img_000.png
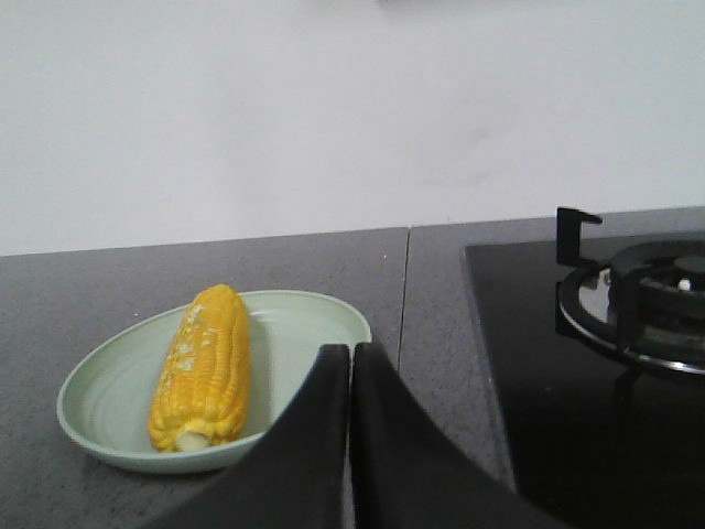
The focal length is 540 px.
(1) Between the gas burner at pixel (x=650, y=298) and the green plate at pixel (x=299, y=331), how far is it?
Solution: roughly 0.230m
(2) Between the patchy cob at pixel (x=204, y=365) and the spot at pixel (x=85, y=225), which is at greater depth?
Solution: the spot at pixel (x=85, y=225)
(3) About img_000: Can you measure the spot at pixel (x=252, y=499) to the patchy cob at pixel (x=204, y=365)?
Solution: roughly 0.259m
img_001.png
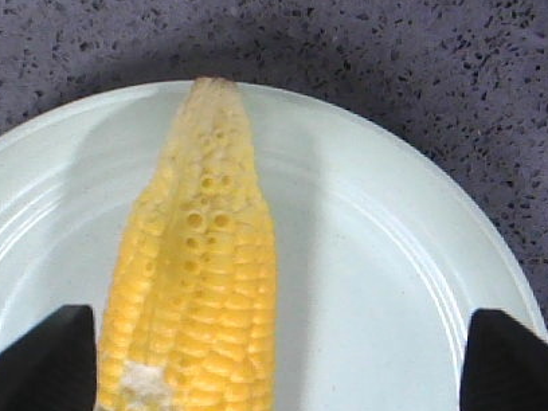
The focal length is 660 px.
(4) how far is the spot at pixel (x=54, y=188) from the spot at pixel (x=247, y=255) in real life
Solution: roughly 0.066m
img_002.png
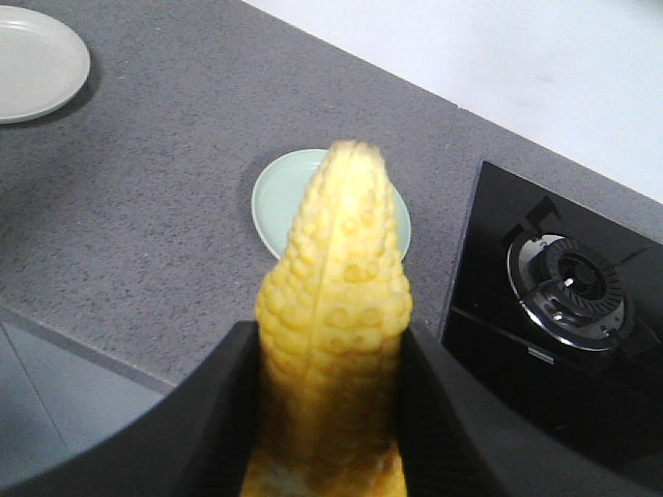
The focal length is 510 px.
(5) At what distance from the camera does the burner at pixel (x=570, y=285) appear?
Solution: roughly 0.622m
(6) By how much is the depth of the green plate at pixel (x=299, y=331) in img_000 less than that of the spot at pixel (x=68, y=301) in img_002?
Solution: 0.097m
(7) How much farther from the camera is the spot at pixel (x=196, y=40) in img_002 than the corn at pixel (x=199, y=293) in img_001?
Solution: 0.593m
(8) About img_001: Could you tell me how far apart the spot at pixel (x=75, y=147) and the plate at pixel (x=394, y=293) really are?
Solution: roughly 0.097m
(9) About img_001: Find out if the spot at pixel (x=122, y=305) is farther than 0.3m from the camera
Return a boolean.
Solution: false
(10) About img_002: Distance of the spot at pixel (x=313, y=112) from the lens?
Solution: roughly 0.725m
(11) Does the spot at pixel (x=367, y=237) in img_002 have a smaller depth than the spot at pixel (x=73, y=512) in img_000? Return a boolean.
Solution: true
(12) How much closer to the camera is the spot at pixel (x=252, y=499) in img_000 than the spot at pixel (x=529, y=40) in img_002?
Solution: 0.653m
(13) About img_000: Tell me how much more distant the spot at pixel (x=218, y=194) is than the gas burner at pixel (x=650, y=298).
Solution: roughly 0.334m
